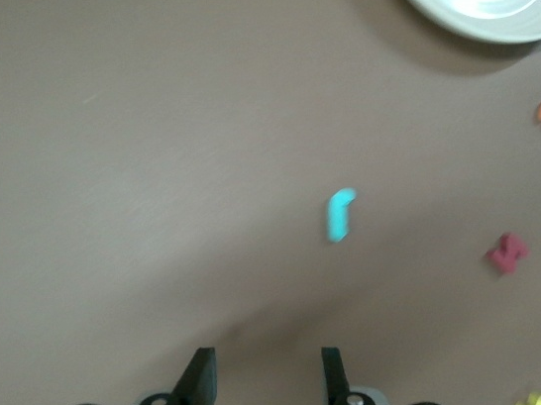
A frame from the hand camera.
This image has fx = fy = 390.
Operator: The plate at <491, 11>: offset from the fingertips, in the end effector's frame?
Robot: right by 160 millimeters, up by 210 millimeters, forward by 140 millimeters
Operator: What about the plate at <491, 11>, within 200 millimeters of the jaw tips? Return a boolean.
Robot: false
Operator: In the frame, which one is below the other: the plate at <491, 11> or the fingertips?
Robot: the fingertips
